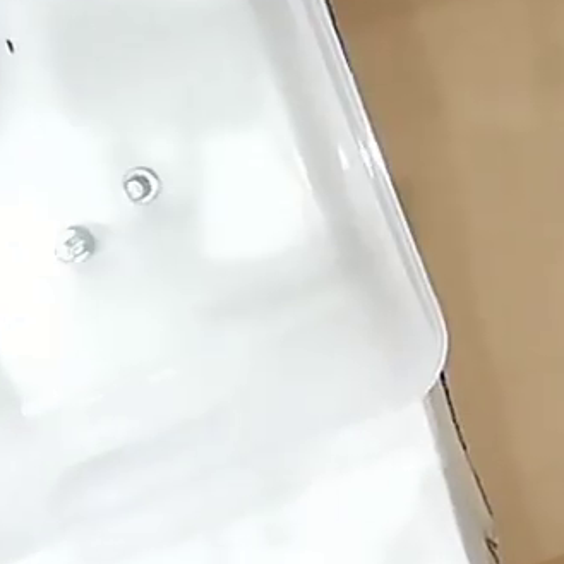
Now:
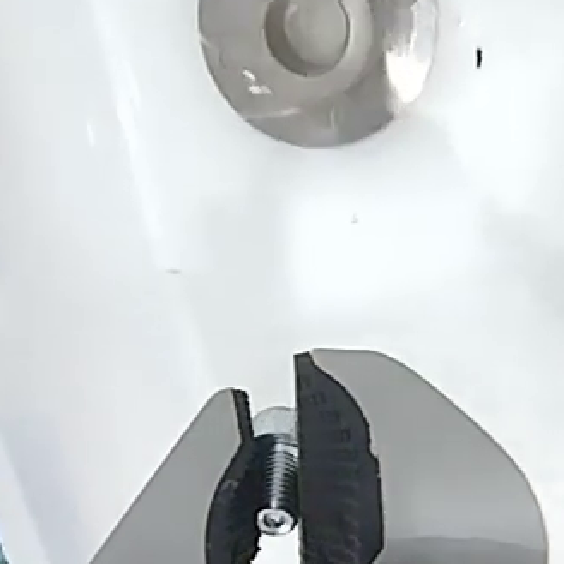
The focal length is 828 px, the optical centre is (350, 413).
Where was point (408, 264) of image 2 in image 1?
[19, 208]
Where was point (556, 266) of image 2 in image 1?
[124, 179]
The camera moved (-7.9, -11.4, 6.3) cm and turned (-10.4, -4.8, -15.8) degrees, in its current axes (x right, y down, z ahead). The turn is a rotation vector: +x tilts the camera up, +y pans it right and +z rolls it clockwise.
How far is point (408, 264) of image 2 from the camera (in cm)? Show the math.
In image 1: (19, 208)
Lens distortion: small
Corrected for the turn = (19, 208) rotated by (10.4, 4.8, 15.8) degrees = (167, -30)
Shift in y = -30 - 264 = -294 px
Pixels from centre = -30 - 413 = -443 px
Depth = (focal length * move down - pixels from centre * move ahead) / shift = (828 * (-11.4) - (-443) * 6.3) / (-294) = (-9439.2 - (-2790.9)) / (-294) = -6648.3 / (-294) = 22.6 cm
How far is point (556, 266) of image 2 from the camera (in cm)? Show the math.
In image 1: (124, 179)
Lens distortion: small
Corrected for the turn = (124, 179) rotated by (10.4, 4.8, 15.8) degrees = (279, -35)
Shift in y = -35 - 266 = -301 px
Pixels from centre = -35 - 413 = -448 px
Depth = (focal length * move down - pixels from centre * move ahead) / shift = (828 * (-11.4) - (-448) * 6.3) / (-301) = (-9439.2 - (-2822.4)) / (-301) = -6616.8 / (-301) = 22.0 cm
